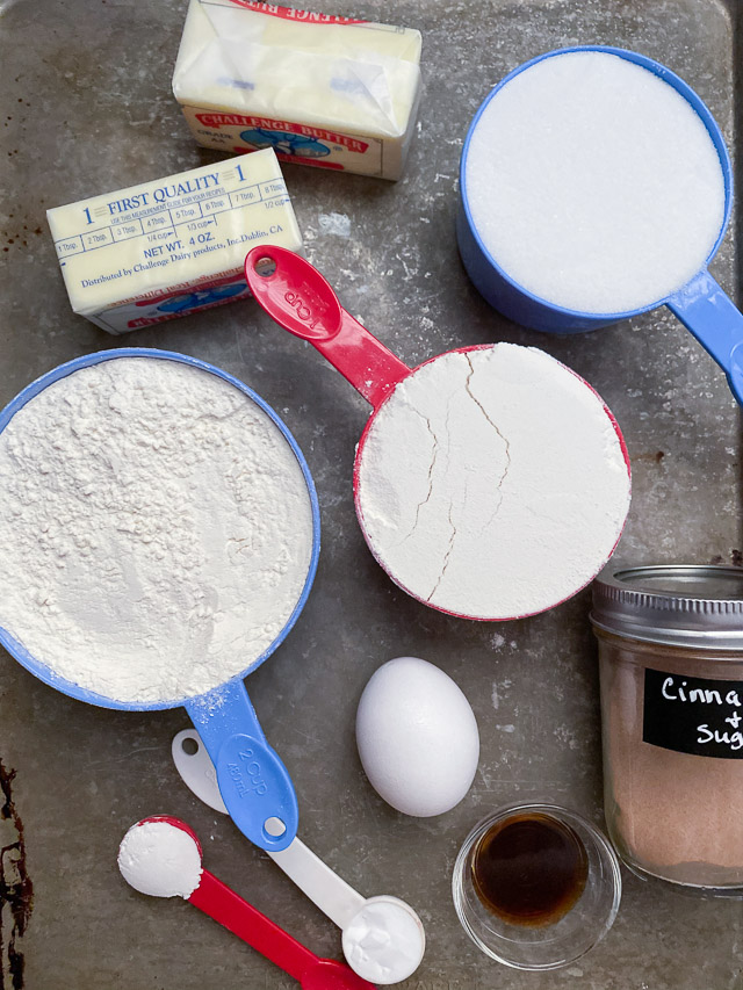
the stick of butter located at (172, 241) real width: 2 in.
camera-to-stick of butter located at (172, 241) distance: 11 in.
the small glass bowl width: 2 in.
max dimension of the white measuring spoon located at (354, 915): 5 in.
bigger object the stick of butter located at (172, 241) | the red measuring cup located at (381, 381): The red measuring cup.
depth of the red measuring cup located at (381, 381): 11 in.
